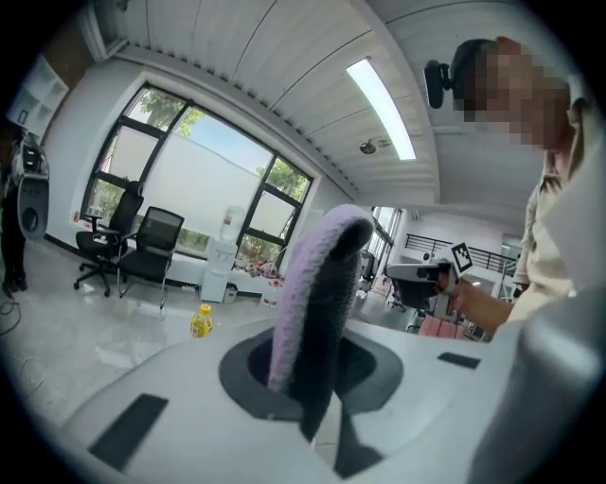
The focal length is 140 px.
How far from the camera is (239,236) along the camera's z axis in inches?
91.03

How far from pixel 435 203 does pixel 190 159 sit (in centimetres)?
409.8

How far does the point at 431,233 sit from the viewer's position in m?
5.806

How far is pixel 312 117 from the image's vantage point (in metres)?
1.684

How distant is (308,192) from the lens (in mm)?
2922

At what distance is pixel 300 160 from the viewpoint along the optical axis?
243.9 cm

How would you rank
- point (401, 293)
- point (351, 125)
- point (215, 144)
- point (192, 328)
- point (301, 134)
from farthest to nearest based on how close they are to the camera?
point (301, 134), point (215, 144), point (351, 125), point (192, 328), point (401, 293)

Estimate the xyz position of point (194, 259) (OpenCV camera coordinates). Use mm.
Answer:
(-1647, 244, 1846)

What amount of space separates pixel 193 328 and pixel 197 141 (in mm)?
2605

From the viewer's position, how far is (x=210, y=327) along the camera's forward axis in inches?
13.45

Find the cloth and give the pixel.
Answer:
[317, 275]

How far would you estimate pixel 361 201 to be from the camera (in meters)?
3.333

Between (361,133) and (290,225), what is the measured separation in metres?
2.053

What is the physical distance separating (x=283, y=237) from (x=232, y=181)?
1433 mm

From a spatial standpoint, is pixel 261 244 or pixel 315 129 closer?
pixel 315 129

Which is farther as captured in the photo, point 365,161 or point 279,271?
point 279,271

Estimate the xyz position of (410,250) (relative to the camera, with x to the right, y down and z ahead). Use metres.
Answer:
(5.618, 0.399, 6.497)

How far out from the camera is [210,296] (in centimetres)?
166.9
